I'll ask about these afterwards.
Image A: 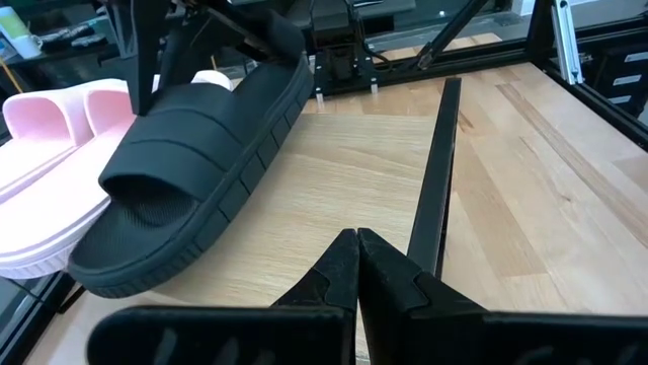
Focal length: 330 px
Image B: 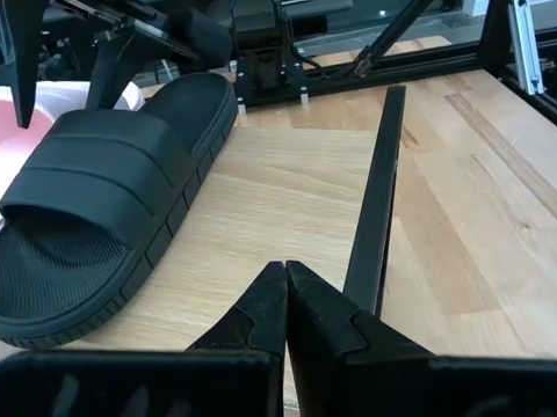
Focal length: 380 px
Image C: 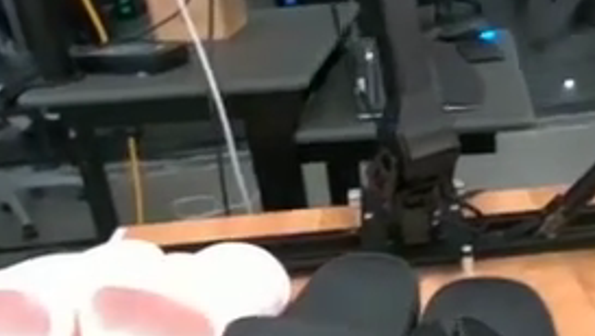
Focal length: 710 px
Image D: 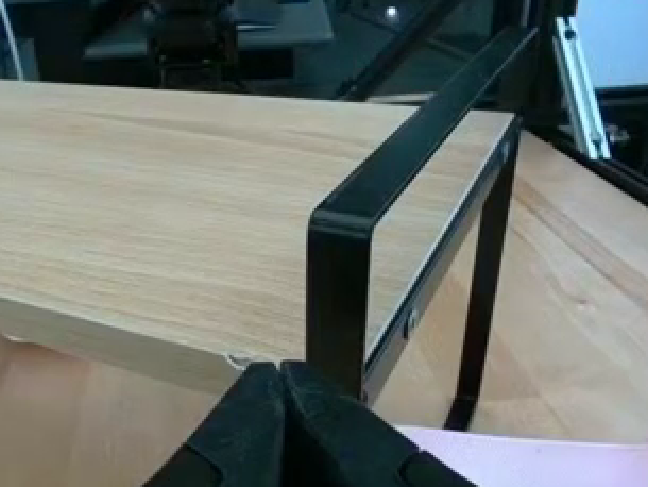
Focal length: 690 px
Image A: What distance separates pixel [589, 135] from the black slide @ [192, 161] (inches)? approximately 19.7 inches
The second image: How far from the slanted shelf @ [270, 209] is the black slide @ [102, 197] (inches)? approximately 3.9 inches
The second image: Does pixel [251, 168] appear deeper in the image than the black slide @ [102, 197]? yes
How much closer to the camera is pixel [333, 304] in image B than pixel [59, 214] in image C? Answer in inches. 127.1 inches
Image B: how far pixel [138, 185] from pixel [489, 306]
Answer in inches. approximately 11.7 inches
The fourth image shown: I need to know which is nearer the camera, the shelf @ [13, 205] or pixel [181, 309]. pixel [181, 309]
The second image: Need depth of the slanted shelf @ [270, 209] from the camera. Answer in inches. approximately 9.1 inches
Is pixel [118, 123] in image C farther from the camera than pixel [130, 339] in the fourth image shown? yes
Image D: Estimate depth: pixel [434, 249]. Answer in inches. approximately 7.2 inches
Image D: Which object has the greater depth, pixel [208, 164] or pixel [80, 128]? pixel [80, 128]
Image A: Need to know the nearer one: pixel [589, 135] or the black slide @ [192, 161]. the black slide @ [192, 161]
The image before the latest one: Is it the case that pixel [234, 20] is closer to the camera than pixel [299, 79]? no
